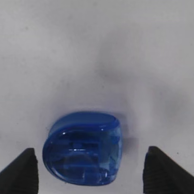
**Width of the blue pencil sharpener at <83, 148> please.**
~4 centimeters

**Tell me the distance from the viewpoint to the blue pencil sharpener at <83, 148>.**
~12 centimeters

